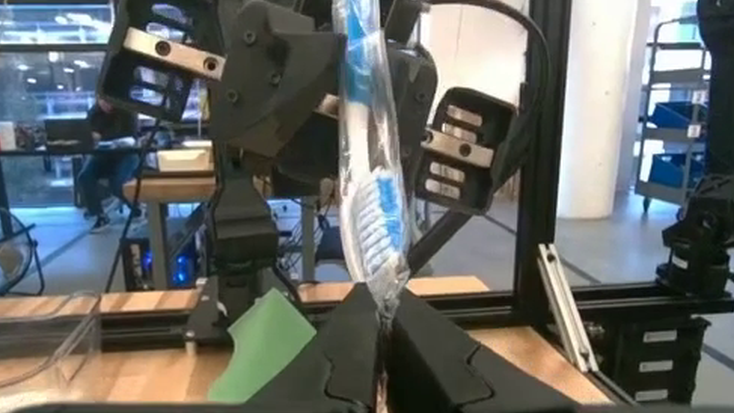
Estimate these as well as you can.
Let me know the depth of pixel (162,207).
Its depth is about 1.83 m.
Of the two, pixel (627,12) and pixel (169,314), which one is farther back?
Pixel (627,12) is the farther one.
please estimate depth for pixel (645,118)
Around 4.32 m.
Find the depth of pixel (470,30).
Estimated at 4.22 m.
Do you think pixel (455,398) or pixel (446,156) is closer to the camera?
Pixel (455,398) is closer to the camera.
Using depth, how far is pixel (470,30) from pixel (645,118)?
That's roughly 1.68 m.
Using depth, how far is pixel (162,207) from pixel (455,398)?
Just about 1.94 m.
